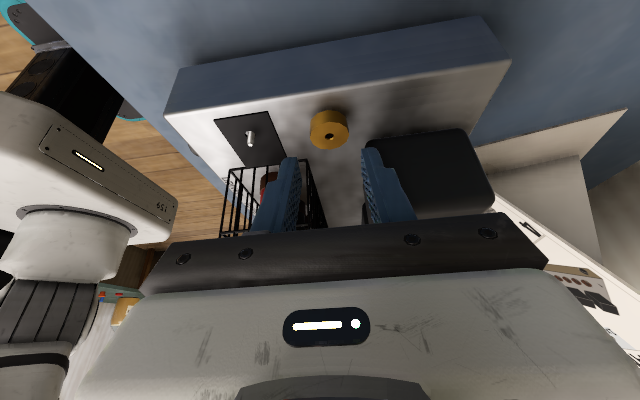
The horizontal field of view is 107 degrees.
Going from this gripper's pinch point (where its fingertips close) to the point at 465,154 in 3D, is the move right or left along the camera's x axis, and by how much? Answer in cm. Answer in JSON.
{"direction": "right", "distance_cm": 9.8}

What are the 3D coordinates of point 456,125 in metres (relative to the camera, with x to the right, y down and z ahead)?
(0.107, -0.059, 0.189)

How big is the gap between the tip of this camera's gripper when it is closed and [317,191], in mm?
106

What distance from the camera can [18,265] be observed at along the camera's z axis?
0.352 metres

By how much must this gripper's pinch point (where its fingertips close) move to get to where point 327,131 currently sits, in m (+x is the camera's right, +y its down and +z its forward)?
(-0.002, -0.024, 0.004)

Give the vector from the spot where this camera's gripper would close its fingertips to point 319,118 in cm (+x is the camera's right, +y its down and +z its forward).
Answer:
(-0.7, -3.2, 0.1)

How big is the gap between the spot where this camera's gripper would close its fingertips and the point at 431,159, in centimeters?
7.5

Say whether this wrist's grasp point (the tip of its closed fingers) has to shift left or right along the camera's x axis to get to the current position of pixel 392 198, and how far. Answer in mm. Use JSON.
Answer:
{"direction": "right", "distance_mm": 25}

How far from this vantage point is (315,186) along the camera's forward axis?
0.833 ft

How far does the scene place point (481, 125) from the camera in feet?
0.926

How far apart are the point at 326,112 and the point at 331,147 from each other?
27 millimetres

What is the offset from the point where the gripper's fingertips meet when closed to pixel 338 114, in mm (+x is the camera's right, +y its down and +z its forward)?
(6, -35, 2)

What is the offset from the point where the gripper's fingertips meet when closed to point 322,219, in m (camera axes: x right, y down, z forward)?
(-0.004, 0.047, 0.128)

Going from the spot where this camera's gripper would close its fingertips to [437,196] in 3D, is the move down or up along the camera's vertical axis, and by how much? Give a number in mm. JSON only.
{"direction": "down", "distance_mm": 21}

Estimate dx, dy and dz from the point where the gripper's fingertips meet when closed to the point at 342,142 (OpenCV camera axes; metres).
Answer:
(0.010, -0.019, 0.015)

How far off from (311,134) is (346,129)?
0.080 feet

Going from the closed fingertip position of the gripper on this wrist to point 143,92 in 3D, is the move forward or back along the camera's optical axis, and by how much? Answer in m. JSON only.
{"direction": "forward", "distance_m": 0.058}

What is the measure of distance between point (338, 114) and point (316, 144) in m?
0.027

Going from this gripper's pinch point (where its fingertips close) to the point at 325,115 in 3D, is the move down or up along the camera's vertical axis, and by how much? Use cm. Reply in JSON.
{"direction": "up", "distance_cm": 3.4}

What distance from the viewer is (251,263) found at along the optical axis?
7.1 cm
